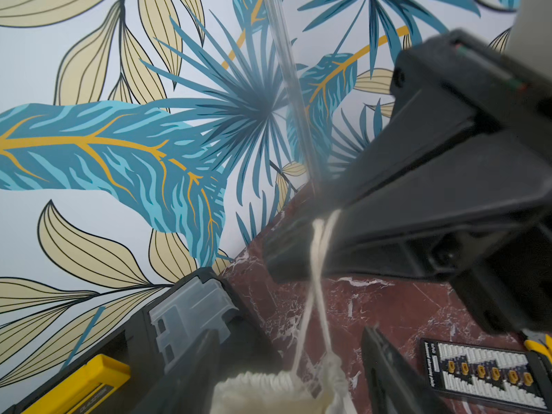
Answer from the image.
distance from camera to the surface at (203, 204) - 591mm
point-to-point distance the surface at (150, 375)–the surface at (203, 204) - 363mm
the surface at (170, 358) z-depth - 292mm
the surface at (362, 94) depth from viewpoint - 614mm
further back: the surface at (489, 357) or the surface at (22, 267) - the surface at (22, 267)
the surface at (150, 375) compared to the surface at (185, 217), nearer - the surface at (150, 375)
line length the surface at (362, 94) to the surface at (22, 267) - 763mm
